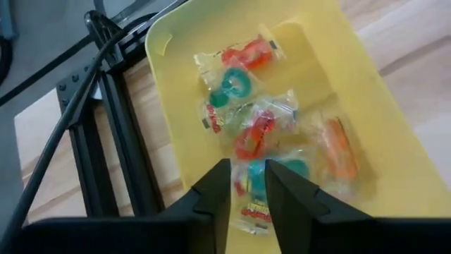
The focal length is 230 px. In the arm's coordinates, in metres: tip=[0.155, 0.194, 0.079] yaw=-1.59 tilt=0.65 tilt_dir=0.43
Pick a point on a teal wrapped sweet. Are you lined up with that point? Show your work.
Teal wrapped sweet: pixel (257, 176)
Going straight down, the gripper lands at: (273, 173)
Error right in the picture ≈ -0.009 m
Error up in the picture ≈ -0.002 m
Picture right, in the arm's axes = (cos(yaw), sin(yaw)) = (cos(-1.59), sin(-1.59)) = (-0.019, -1.000)
Picture up, in the arm's axes = (-sin(yaw), cos(yaw)) = (1.000, -0.019)
Move = error right × picture right + error up × picture up = -0.009 × (-0.019, -1.000) + (-0.002) × (1.000, -0.019) = (-0.002, 0.009) m
Goal = tip + move = (0.155, 0.194) + (-0.002, 0.009) = (0.153, 0.203) m
Length of the move = √((-0.002)² + 0.009²) = 0.009 m
Lined up (within 0.02 m)? 0.009 < 0.02, so yes
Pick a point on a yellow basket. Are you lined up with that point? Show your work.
Yellow basket: pixel (366, 106)
Going straight down, the gripper lands at: (273, 173)
Error right in the picture ≈ 0.074 m
Error up in the picture ≈ 0.049 m
Picture right, in the arm's axes = (cos(yaw), sin(yaw)) = (cos(-1.59), sin(-1.59)) = (-0.019, -1.000)
Picture up, in the arm's axes = (-sin(yaw), cos(yaw)) = (1.000, -0.019)
Move = error right × picture right + error up × picture up = 0.074 × (-0.019, -1.000) + 0.049 × (1.000, -0.019) = (0.048, -0.075) m
Goal = tip + move = (0.155, 0.194) + (0.048, -0.075) = (0.203, 0.119) m
Length of the move = √(0.048² + (-0.075)²) = 0.089 m
Lined up (within 0.02 m)? 0.089 ≥ 0.02, so no
